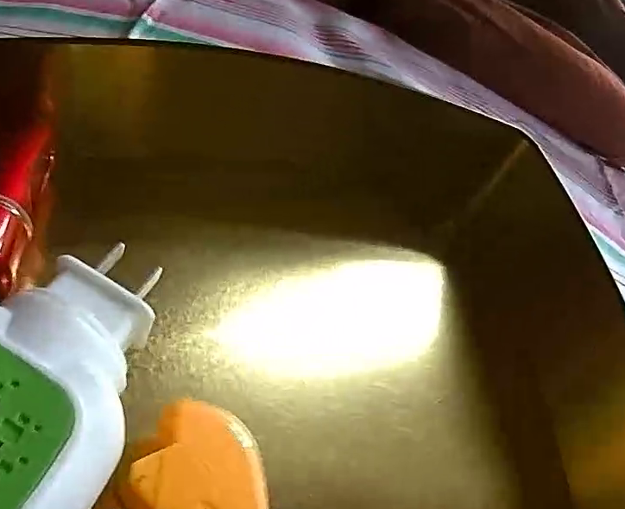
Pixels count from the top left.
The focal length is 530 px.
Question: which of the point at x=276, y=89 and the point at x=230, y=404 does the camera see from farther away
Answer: the point at x=276, y=89

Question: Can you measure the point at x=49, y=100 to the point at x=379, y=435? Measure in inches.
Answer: around 6 inches

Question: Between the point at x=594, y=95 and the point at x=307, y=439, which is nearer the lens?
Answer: the point at x=307, y=439

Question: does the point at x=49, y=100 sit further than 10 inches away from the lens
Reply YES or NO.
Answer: NO

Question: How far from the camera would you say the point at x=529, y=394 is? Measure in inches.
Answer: around 8 inches

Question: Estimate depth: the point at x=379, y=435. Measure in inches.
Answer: around 6 inches

